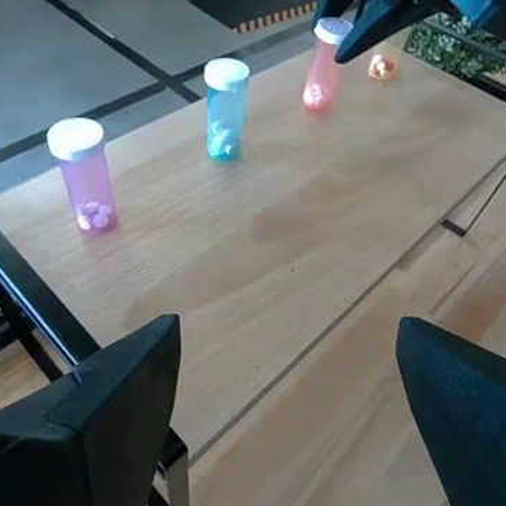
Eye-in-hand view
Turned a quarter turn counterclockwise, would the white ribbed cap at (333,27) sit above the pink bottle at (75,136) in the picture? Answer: yes
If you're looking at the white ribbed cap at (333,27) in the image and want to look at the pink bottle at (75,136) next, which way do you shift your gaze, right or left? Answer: left
